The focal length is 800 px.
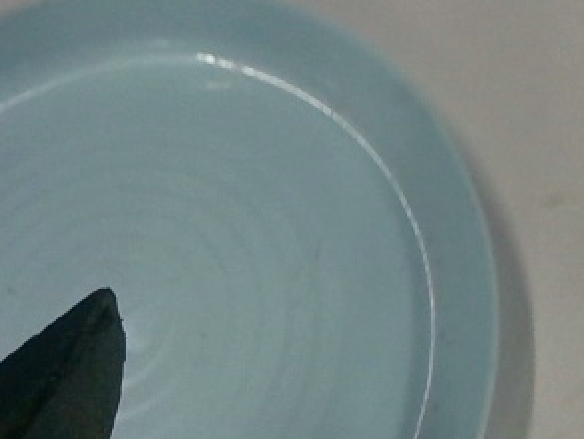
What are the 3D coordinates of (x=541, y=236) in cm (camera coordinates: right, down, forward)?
(6.4, 0.5, 20.1)

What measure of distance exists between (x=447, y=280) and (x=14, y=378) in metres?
0.13

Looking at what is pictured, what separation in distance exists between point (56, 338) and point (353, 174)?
132mm

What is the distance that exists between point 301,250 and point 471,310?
0.05 metres

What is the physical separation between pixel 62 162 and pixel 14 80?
0.03 metres

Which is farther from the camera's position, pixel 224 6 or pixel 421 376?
pixel 224 6

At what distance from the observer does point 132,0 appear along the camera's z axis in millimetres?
250

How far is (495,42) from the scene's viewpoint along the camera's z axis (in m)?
0.23

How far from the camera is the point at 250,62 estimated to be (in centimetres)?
23.5

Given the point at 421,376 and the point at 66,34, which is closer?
the point at 421,376

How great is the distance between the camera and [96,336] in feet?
0.30

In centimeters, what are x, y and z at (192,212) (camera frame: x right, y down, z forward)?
(-2.6, -0.2, 21.7)

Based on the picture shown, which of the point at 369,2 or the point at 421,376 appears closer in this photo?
the point at 421,376

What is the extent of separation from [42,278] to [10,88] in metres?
0.06

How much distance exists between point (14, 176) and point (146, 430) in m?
0.08

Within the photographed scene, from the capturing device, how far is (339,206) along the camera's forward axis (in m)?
0.21

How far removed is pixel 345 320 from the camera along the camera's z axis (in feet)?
0.65

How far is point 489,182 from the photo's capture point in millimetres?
209

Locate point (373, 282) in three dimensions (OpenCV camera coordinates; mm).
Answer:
(21, 16, 201)

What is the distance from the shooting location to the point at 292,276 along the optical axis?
0.20 m

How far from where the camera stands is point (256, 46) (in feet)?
0.78
